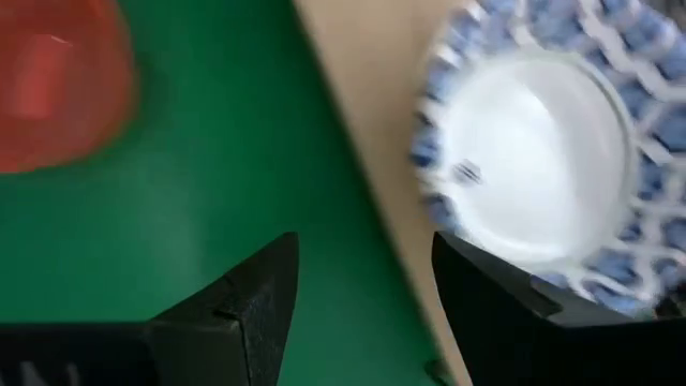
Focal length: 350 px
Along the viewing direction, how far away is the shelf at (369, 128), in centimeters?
19.9 cm
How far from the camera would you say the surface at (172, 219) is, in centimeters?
21.6 cm
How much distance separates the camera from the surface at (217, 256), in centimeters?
22.0 cm
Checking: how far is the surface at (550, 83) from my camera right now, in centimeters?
19.8 cm
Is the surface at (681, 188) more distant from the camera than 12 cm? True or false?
True
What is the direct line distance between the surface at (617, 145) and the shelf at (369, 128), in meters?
0.145 m
